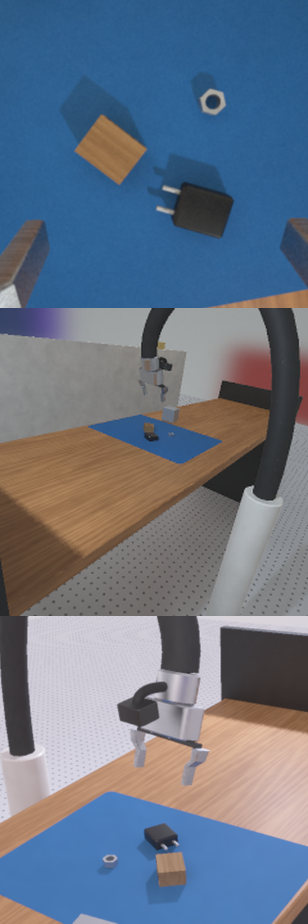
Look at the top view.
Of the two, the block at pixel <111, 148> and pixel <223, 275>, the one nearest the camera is the block at pixel <111, 148>.
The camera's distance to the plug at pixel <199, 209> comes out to 215mm.
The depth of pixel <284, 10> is 222mm.
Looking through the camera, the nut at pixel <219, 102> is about 220mm away.
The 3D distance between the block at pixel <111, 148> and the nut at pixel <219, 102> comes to 100mm.
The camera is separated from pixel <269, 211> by 237mm.
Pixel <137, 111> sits 224mm from the camera.
